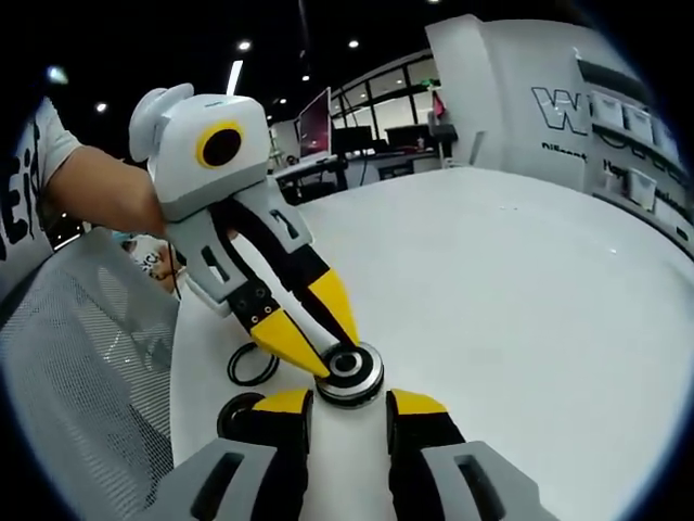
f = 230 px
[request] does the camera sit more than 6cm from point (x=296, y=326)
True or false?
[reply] True.
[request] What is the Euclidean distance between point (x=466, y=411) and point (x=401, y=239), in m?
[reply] 0.25m.
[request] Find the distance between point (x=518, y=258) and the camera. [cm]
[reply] 22cm.
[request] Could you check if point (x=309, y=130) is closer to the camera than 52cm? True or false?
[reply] False.
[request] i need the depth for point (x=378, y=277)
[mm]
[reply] 240mm.
